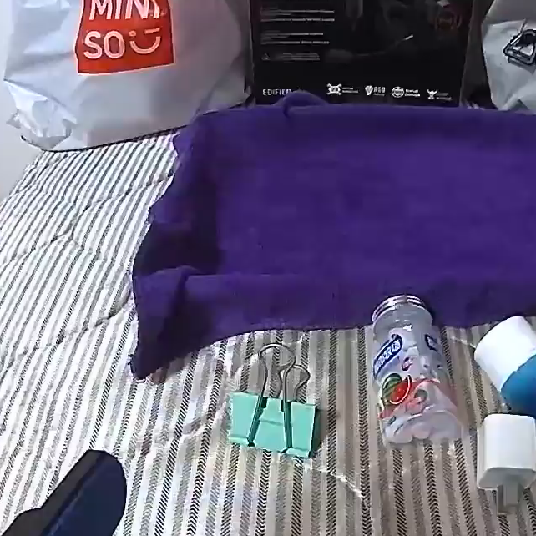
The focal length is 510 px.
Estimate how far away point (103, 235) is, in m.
0.356
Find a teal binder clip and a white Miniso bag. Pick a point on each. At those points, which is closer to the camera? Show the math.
Teal binder clip: at (268, 420), depth ≈ 24.2 cm
White Miniso bag: at (124, 32), depth ≈ 34.3 cm
Compare the depths: 24.2 < 34.3
Closer: teal binder clip
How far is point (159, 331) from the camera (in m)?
0.254
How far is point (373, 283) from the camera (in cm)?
27.5
